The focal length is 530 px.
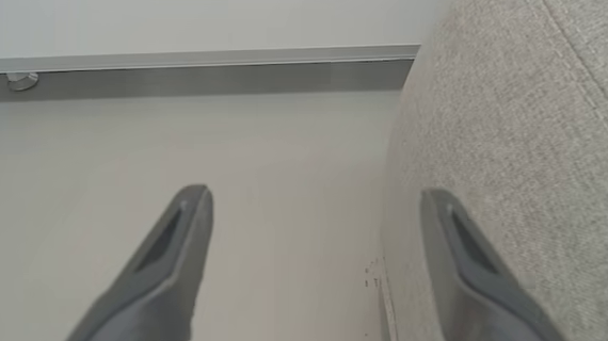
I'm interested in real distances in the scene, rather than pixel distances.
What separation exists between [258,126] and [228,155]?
5.4 cm

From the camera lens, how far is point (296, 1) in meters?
0.548

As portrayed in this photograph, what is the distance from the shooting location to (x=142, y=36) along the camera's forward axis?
1.892 ft

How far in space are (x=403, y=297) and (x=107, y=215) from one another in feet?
1.195

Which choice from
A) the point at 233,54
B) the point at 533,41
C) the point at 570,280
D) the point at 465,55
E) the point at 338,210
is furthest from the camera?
the point at 233,54

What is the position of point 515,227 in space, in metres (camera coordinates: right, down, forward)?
(0.068, 0.018, 0.169)

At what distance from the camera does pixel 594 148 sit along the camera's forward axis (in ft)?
0.510

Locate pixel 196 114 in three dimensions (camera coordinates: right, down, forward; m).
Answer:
(-0.130, -0.068, 0.637)

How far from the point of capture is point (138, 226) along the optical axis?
0.531 meters

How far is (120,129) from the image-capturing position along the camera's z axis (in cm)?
62.4

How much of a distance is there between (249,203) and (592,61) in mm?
409

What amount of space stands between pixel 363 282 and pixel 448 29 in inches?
11.21

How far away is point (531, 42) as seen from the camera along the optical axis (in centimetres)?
19.4

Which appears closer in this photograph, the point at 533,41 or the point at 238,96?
the point at 533,41

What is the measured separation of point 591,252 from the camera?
0.471ft

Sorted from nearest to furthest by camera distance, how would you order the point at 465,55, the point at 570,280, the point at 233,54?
the point at 570,280 < the point at 465,55 < the point at 233,54

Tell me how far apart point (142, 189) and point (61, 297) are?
13.6 cm

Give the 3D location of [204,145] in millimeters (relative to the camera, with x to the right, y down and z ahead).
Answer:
(-114, -28, 602)

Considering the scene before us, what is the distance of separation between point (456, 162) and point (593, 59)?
62 millimetres

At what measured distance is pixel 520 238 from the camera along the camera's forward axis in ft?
0.545

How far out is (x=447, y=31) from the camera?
0.254 m

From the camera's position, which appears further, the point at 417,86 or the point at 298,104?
the point at 298,104

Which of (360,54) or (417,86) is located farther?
(360,54)
